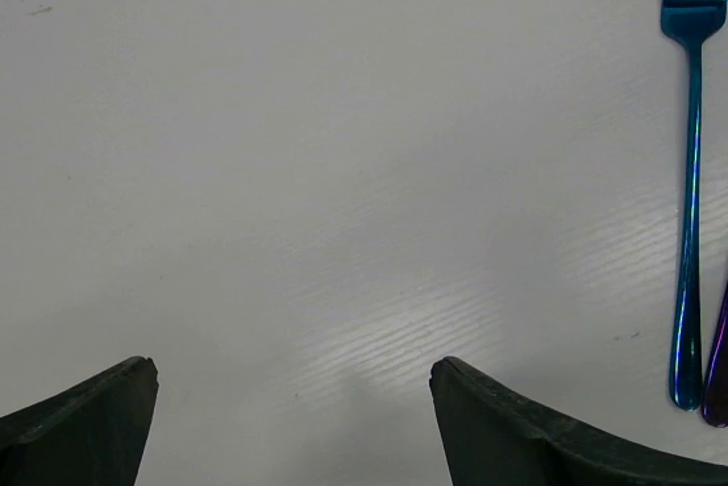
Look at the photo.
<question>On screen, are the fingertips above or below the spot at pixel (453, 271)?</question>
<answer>below</answer>
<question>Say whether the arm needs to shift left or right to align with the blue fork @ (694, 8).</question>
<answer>right</answer>
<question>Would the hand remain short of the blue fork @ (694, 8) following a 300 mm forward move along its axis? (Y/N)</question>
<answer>N</answer>
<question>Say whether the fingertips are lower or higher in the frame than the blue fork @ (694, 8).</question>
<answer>lower</answer>
